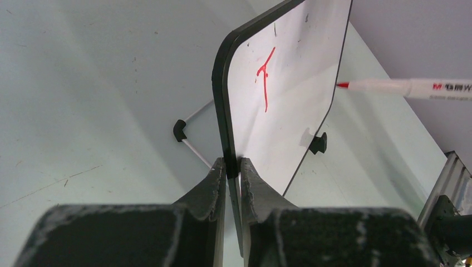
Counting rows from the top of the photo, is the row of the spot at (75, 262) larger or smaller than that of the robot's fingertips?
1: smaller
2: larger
2
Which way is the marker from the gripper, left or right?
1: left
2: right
2
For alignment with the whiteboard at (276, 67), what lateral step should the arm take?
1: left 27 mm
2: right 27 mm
2
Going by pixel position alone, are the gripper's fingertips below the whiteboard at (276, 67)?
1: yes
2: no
1
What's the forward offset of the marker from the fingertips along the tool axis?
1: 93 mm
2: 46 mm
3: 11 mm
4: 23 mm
3
